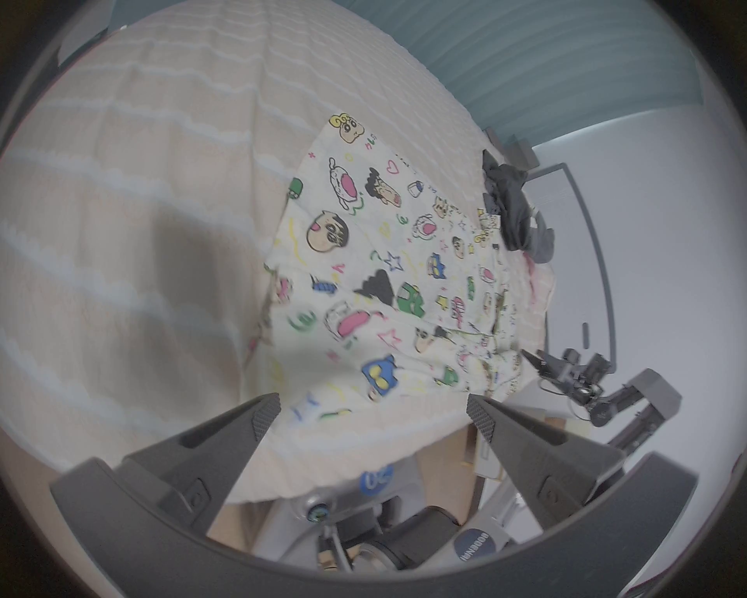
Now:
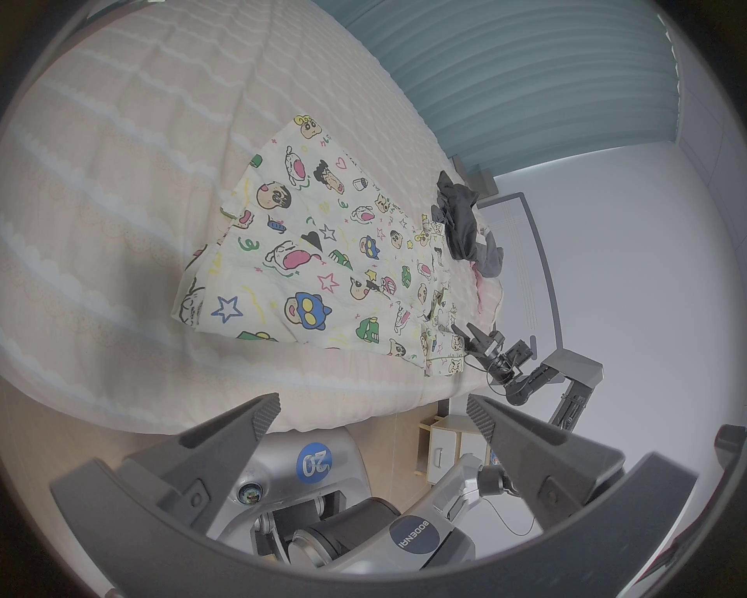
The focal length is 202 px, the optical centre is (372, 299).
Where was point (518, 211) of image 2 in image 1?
[563, 184]
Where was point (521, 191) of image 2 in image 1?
[564, 162]
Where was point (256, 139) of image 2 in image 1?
[289, 156]
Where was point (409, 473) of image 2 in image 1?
[458, 464]
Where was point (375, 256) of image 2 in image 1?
[442, 275]
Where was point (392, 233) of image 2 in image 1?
[454, 240]
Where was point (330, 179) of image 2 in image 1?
[384, 191]
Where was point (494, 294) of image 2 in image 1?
[546, 281]
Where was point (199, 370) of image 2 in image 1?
[281, 457]
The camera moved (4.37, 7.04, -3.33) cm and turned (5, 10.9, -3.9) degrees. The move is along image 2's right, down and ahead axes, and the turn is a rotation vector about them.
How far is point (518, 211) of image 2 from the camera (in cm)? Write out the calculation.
Same point in image 1: (563, 184)
Lens distortion: too large to triangulate
Depth by eye ≈ 131.9 cm
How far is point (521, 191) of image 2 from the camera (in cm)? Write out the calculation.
Same point in image 1: (564, 162)
Lens distortion: too large to triangulate
Depth by eye ≈ 133.6 cm
